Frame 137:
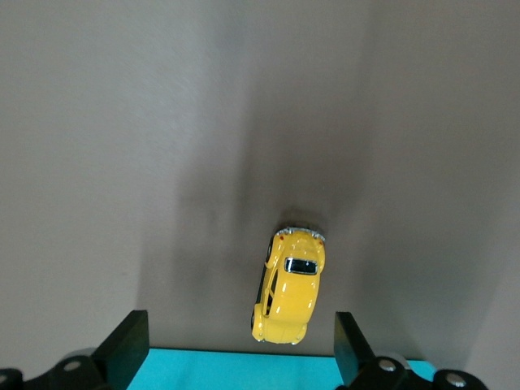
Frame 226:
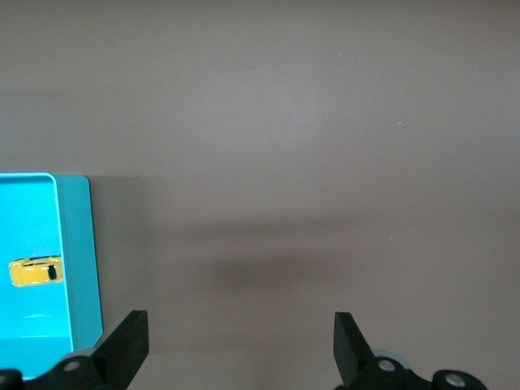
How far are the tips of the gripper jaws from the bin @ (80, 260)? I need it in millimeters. 439
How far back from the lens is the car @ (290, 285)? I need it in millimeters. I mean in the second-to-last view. 235
